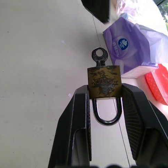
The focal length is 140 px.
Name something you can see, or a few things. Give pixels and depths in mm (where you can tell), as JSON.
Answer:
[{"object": "brass padlock", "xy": [104, 82], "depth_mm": 97}, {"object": "key", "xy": [99, 56], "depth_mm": 110}, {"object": "silver shackle", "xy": [107, 113]}]

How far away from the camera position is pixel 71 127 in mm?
62

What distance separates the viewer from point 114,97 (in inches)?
3.69

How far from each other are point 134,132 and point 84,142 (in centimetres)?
2.6

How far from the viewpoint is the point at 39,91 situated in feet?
0.603

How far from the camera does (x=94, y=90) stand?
0.097 metres

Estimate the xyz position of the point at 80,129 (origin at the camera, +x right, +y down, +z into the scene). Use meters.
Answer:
(-0.001, 0.020, 0.061)

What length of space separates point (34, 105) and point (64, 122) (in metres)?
0.121

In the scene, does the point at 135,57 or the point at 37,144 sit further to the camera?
the point at 135,57

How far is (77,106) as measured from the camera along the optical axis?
0.071m

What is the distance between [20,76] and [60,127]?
0.447ft

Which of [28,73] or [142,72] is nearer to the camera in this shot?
[28,73]

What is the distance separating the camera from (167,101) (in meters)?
0.408

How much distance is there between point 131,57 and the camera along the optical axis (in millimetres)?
293

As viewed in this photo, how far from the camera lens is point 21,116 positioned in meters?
0.159

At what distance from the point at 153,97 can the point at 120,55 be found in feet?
0.615

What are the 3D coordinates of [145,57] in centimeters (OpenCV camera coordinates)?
(12.3, -5.4, 27.3)

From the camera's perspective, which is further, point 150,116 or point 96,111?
point 96,111
